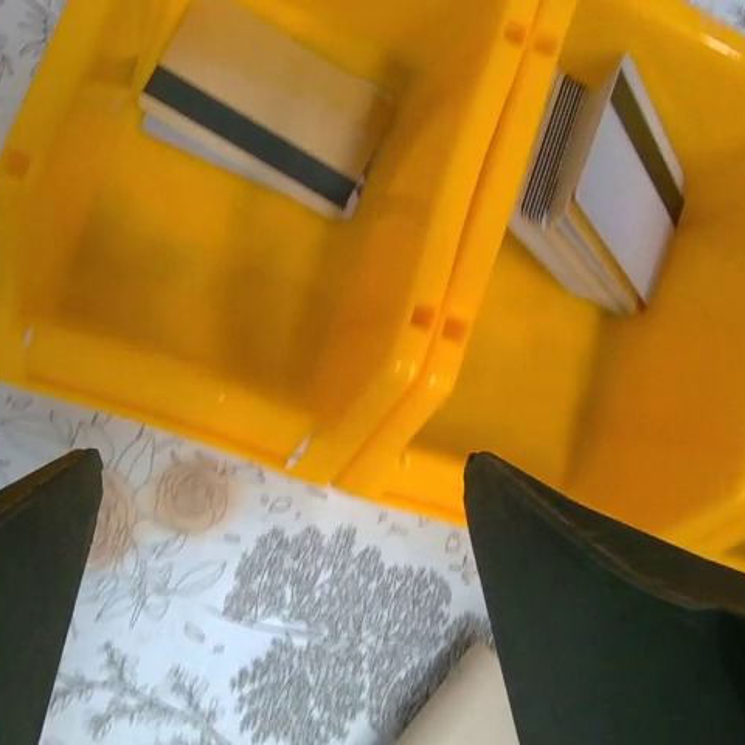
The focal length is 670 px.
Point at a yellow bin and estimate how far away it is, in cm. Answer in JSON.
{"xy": [219, 314], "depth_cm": 24.7}
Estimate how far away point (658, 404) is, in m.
0.25
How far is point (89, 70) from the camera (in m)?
0.17
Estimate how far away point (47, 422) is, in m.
0.24
